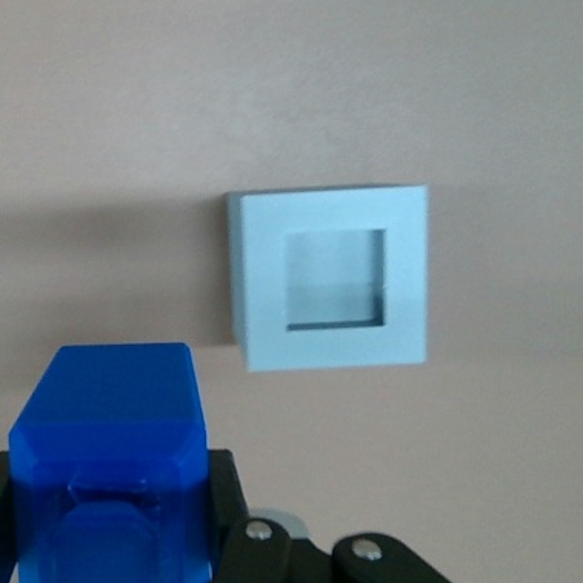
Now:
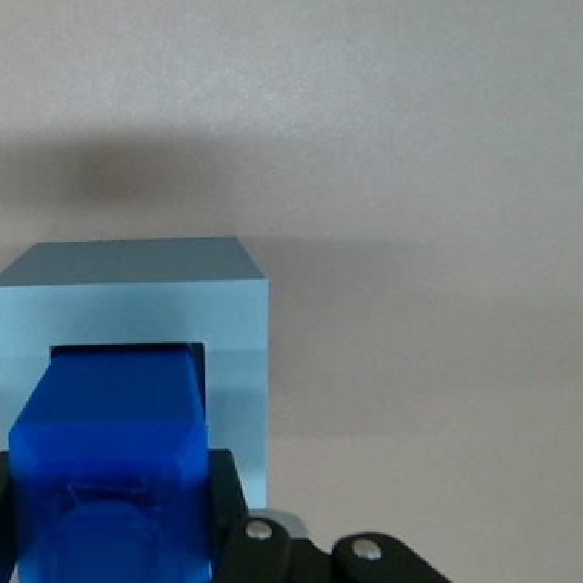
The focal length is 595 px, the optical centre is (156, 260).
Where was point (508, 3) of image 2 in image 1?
[558, 30]
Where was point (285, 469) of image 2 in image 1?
[402, 366]
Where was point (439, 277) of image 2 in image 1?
[513, 221]
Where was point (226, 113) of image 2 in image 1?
[364, 105]
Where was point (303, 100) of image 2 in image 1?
[417, 96]
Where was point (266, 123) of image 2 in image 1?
[392, 112]
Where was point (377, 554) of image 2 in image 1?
on the gripper
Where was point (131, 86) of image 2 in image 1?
[299, 87]
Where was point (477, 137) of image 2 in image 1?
[539, 121]
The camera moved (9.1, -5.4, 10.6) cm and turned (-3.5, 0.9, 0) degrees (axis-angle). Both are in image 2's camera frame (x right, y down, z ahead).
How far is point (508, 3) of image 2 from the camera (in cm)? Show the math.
In image 1: (558, 30)
Lens distortion: too large to triangulate
Estimated depth ~ 23.9 cm
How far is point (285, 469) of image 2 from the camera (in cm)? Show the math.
In image 1: (402, 366)
Lens distortion: small
With the camera's turn undone = (402, 366) rotated by (3.5, -0.9, 0) degrees = (389, 328)
Shift in y = 328 - 469 = -141 px
Pixels from centre = 328 - 260 = 68 px
Depth = (focal length * move down - pixels from centre * move ahead) / shift = (595 * (-5.4) - 68 * 10.6) / (-141) = (-3213 - 720.8) / (-141) = -3933.8 / (-141) = 27.9 cm
